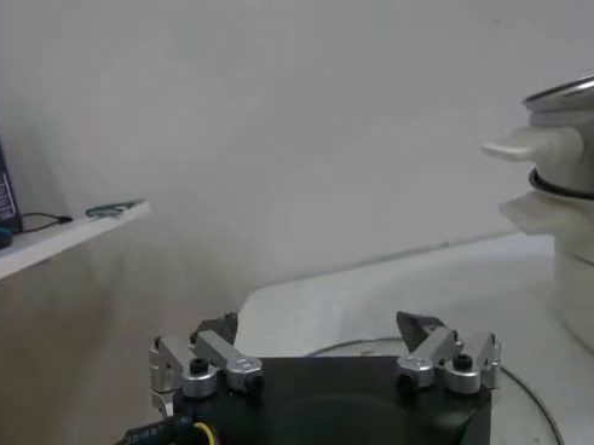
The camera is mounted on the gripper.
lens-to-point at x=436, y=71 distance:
61 cm
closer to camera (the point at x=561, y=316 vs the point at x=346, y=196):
the point at x=561, y=316
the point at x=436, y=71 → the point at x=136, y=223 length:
59 cm
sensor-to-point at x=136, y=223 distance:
75 cm
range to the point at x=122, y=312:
80 cm
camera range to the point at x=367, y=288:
59 cm
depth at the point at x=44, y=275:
82 cm
